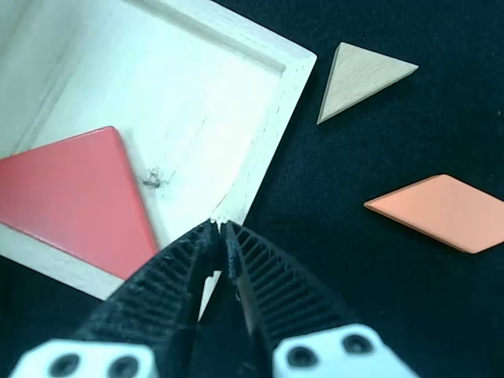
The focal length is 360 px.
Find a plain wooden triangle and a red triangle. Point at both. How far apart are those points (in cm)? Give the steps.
Plain wooden triangle: at (359, 74), depth ≈ 15.1 cm
Red triangle: at (71, 201), depth ≈ 14.4 cm
Gap across the image ≈ 12.9 cm
Depth gap = 15.1 - 14.4 = 0.7 cm
Distance = √(gap across the image² + depth gap²) = √(12.9² + 0.7²) = 12.9 cm
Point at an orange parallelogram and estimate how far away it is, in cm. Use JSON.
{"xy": [444, 211], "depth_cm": 14.9}
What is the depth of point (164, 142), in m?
0.150
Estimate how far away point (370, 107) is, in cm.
15.8
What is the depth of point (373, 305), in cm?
15.3
